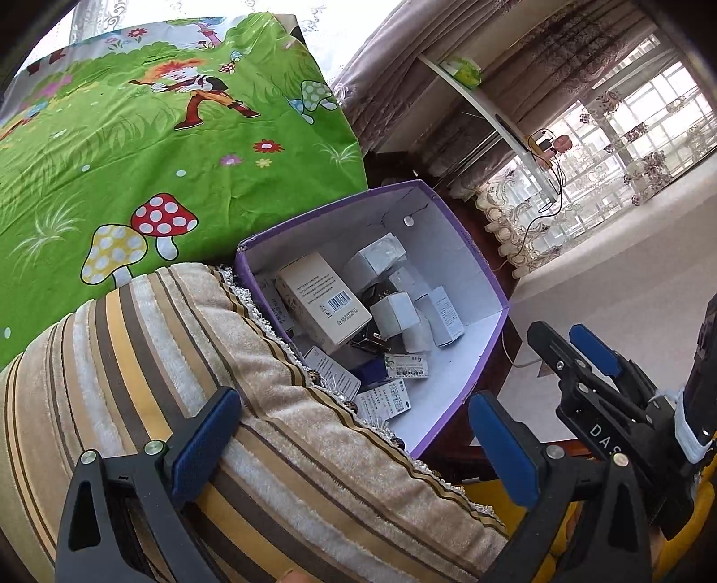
how far between the striped cushion at pixel column 179, row 404 and the barcode at pixel column 340, row 300
Answer in a sentence. The 3D distance between the striped cushion at pixel column 179, row 404 and the barcode at pixel column 340, row 300 comes to 7.9 in.
teleop here, will the small white carton at pixel column 395, row 314 fit between the pads at 1.4 in open? nope
Need depth of the barcode at pixel column 340, row 300 from the camera. Answer in a sentence. The estimated depth of the barcode at pixel column 340, row 300 from the camera is 10.9 in.
If you measured straight from the purple cardboard box at pixel column 482, row 278 to the small white carton at pixel column 395, row 314 with a ruler, what would you get? Reply in plain English. Straight-line distance, the purple cardboard box at pixel column 482, row 278 to the small white carton at pixel column 395, row 314: 7.2 in.
